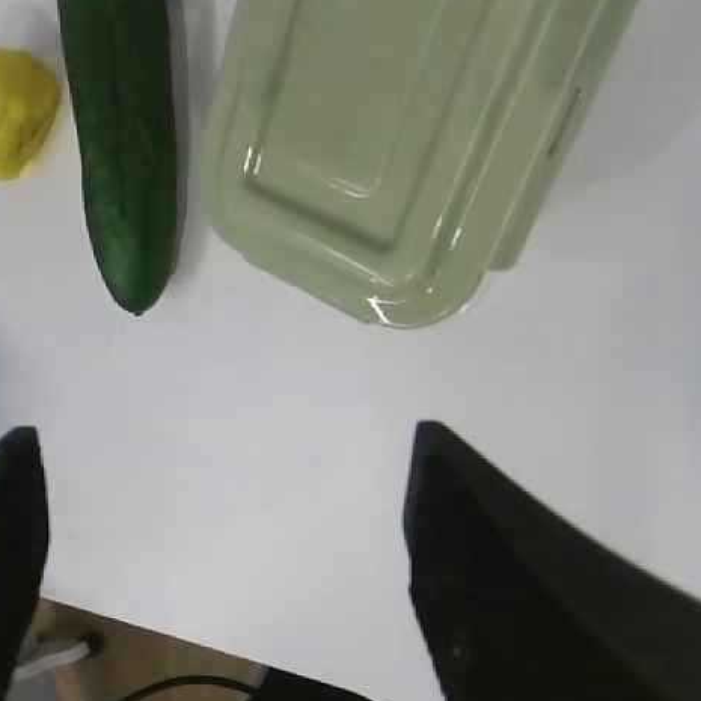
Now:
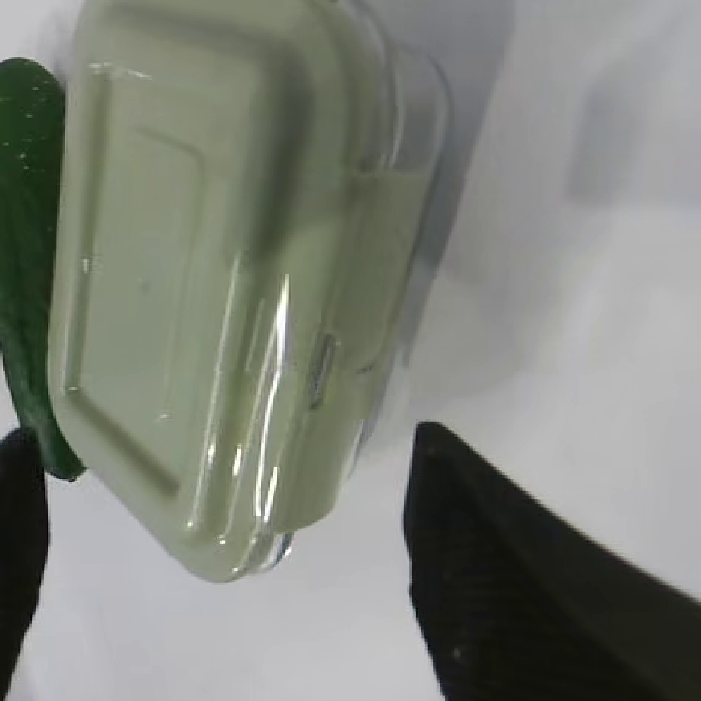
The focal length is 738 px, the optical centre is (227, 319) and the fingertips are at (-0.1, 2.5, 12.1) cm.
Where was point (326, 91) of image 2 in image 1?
out of view
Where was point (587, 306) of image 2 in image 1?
out of view
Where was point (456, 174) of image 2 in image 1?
out of view
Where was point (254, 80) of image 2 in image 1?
out of view
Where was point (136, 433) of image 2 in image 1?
[332, 207]
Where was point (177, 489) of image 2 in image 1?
[392, 244]
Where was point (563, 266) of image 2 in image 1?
out of view
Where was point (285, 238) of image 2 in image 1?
out of view
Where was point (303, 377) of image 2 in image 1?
[550, 123]
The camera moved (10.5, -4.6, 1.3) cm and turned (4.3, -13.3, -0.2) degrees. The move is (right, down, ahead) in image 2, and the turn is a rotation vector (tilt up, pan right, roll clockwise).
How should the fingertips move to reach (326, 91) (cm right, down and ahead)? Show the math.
In image 1: out of view, so can't triangulate
Depth by eye ≈ 13.0 cm
Right of the camera = (x - centre x) * depth / focal length = (326 - 227) * 13.0 / 738 = 1.7 cm
Down from the camera = (y - centre y) * depth / focal length = (91 - 319) * 13.0 / 738 = -4.0 cm
From the fingertips = (right, down, depth) - fingertips = (1.7, -4.0, 13.0) - (-0.1, 2.5, 12.1) = (1.8, -6.5, 0.9) cm
Between the fingers? no
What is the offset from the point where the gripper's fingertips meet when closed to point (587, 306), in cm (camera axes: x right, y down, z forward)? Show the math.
In image 1: out of view, so can't triangulate
Depth by eye ≈ 15.8 cm
Right of the camera = (x - centre x) * depth / focal length = (587 - 227) * 15.8 / 738 = 7.7 cm
Down from the camera = (y - centre y) * depth / focal length = (306 - 319) * 15.8 / 738 = -0.3 cm
From the fingertips = (right, down, depth) - fingertips = (7.7, -0.3, 15.8) - (-0.1, 2.5, 12.1) = (7.8, -2.8, 3.7) cm
Between the fingers? no
